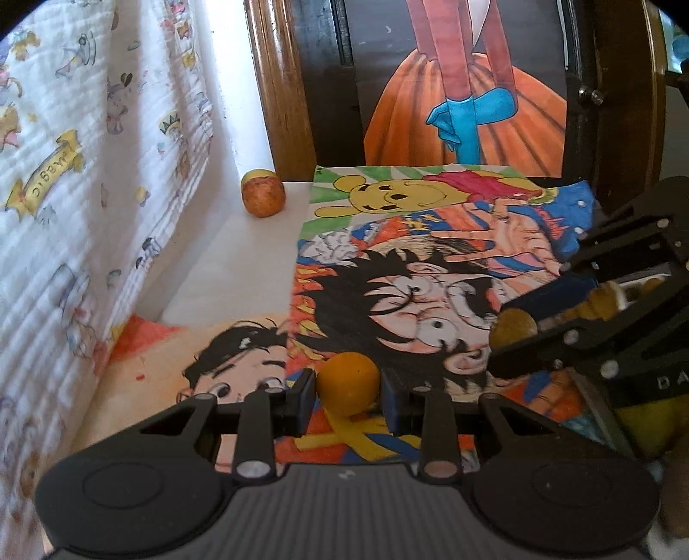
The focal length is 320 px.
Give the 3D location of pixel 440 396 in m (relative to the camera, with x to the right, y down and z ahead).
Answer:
(0.030, 0.031, 0.096)

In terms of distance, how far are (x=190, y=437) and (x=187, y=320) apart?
8.45 inches

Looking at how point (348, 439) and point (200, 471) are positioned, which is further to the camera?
point (348, 439)

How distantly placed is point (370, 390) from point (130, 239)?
213mm

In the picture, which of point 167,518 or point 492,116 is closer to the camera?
point 167,518

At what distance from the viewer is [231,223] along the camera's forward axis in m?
0.424

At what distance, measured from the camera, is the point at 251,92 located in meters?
0.427

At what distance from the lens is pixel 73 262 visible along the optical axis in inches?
5.22

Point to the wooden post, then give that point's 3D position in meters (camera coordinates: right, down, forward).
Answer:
(276, 86), at (-0.114, -0.341, 0.423)

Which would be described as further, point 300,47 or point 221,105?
point 300,47

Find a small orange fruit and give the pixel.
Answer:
(350,384)

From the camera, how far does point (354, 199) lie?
17.31 inches

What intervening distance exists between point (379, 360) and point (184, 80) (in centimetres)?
35.2

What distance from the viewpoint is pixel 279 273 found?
0.302 meters

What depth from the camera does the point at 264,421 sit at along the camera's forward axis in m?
0.080

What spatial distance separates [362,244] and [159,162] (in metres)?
0.215

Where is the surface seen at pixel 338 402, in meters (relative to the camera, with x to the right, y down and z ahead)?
(-0.004, 0.048, 0.142)

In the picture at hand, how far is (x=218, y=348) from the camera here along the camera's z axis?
0.224 metres

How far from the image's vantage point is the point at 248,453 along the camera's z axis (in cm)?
6.5
